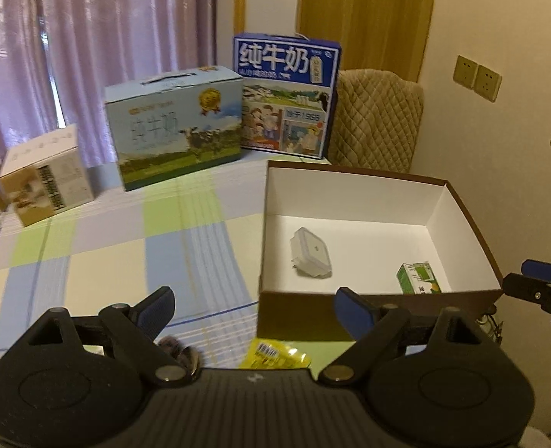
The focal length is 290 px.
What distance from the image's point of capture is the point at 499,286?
0.309m

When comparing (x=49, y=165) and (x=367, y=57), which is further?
(x=367, y=57)

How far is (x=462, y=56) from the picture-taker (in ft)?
2.101

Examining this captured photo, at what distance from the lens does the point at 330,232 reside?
0.511 m

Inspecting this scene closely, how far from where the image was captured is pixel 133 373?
0.055 metres

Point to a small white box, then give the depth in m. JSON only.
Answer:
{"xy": [45, 178], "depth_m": 0.412}

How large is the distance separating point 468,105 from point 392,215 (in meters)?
0.549

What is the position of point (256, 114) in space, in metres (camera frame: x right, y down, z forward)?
(-0.041, -0.251, 0.627)

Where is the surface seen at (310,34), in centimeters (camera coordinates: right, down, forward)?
(9.5, -47.2, 60.1)

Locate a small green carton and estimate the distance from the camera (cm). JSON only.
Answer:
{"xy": [418, 278], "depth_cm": 40.8}

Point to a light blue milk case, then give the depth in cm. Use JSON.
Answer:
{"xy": [176, 126], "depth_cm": 51.3}

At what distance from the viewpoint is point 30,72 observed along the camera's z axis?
2.764 ft

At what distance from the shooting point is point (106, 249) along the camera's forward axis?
1.418 feet

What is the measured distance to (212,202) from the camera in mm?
543

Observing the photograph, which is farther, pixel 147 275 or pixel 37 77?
pixel 37 77

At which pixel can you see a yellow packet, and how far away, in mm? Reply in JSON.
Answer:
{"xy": [274, 355], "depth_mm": 341}

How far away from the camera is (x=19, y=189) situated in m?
0.383

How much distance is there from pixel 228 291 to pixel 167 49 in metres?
1.276

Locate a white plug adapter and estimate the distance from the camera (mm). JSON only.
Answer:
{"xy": [310, 252], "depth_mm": 407}

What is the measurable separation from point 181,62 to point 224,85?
36.68 inches

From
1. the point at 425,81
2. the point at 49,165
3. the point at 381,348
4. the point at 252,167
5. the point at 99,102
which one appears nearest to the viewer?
the point at 381,348

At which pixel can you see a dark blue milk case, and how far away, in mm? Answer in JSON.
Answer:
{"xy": [285, 96], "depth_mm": 588}

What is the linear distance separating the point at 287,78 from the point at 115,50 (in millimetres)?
1068
